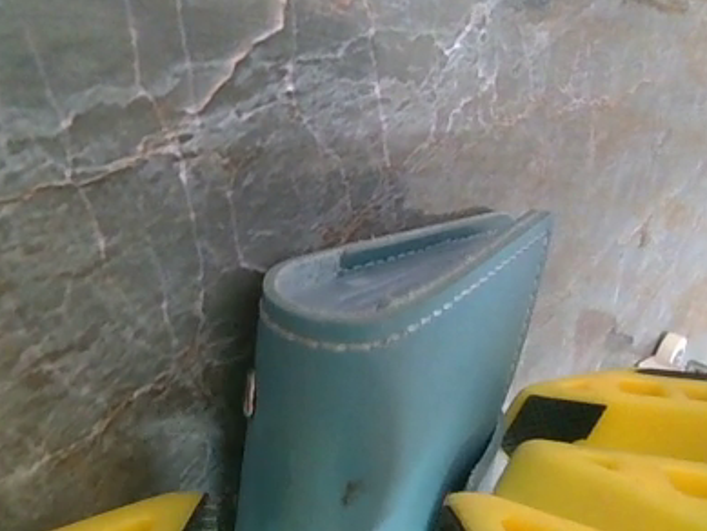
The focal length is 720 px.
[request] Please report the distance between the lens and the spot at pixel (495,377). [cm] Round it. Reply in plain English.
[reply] The spot at pixel (495,377) sits 12 cm from the camera.
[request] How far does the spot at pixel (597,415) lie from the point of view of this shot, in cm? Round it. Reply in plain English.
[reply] The distance from the camera to the spot at pixel (597,415) is 15 cm.
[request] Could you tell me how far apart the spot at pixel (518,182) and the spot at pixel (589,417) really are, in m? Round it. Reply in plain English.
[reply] The spot at pixel (518,182) and the spot at pixel (589,417) are 0.05 m apart.
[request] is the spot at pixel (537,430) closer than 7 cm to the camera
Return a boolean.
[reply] False
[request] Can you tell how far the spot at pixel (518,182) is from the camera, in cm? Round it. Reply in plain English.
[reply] The depth of the spot at pixel (518,182) is 16 cm.
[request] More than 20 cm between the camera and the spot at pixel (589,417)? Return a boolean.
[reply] False
